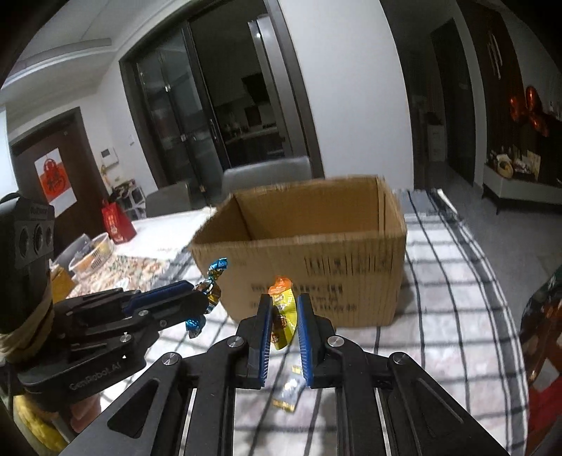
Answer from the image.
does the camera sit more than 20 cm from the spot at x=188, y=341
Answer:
yes
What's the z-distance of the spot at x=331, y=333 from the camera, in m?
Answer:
roughly 0.089 m
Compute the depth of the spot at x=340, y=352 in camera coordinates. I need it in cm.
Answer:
roughly 7.3 cm
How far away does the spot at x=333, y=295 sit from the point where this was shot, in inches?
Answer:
roughly 8.7 in
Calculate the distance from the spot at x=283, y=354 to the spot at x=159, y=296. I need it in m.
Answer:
roughly 0.185 m
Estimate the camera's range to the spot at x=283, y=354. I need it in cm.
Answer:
roughly 25.6 cm
